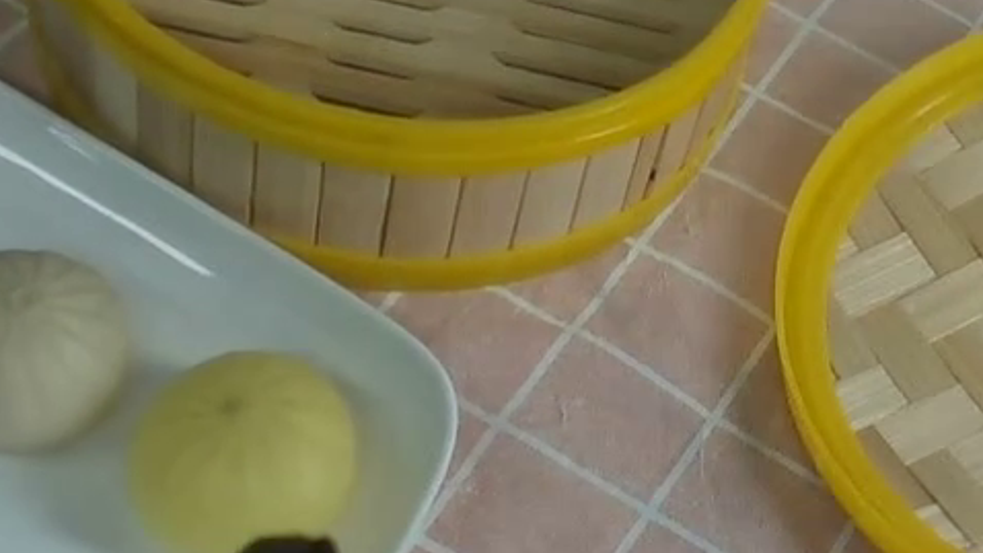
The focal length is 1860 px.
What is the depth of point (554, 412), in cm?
52.3
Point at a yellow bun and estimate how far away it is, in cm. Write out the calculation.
Location: (239, 455)
Edge pixels: (130, 488), (352, 420)
Size in the image = √((352 - 130)² + (488 - 420)²) = 232 px
True size ≈ 5.5 cm
Distance from the camera = focal length × true size / size in the image = 1860 × 5.5 / 232 = 44.1 cm
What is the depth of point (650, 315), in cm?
55.1
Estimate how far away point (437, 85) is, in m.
0.56
